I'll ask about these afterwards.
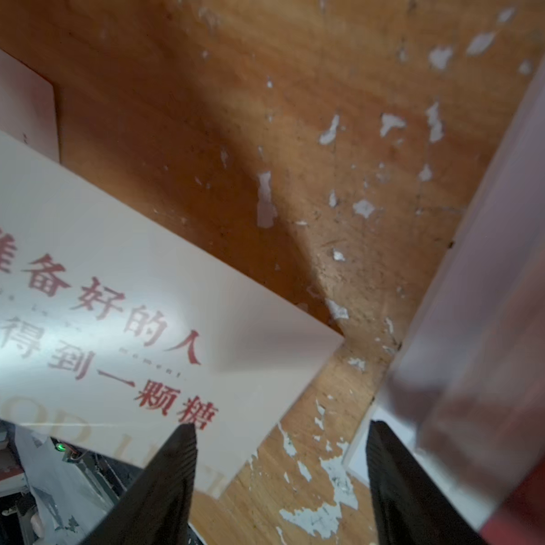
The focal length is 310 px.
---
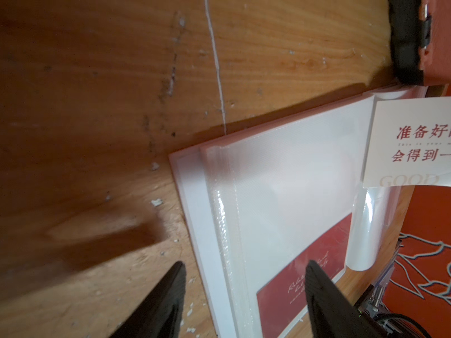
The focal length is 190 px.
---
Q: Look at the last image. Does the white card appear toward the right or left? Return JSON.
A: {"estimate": "right"}
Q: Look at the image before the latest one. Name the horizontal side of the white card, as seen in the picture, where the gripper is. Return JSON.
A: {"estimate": "right"}
